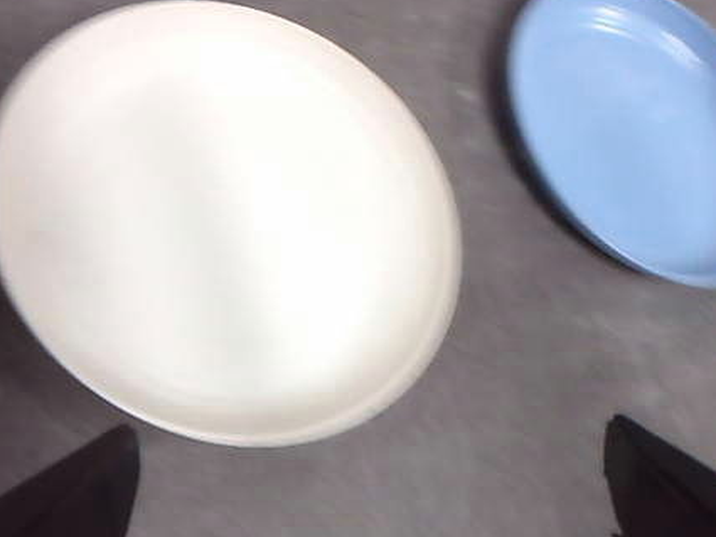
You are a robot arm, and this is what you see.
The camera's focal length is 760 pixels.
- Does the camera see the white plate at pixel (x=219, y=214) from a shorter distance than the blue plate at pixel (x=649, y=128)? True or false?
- true
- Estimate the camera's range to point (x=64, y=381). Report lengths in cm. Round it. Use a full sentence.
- The range from the camera to point (x=64, y=381) is 31 cm.
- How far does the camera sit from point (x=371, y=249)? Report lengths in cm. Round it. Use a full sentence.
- The depth of point (x=371, y=249) is 37 cm.
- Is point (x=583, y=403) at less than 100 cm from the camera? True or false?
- true
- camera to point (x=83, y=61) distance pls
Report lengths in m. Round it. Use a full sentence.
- The estimated depth of point (x=83, y=61) from the camera is 0.32 m.
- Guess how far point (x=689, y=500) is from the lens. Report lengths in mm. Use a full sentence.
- Relative to the camera, point (x=689, y=500) sits at a depth of 92 mm.
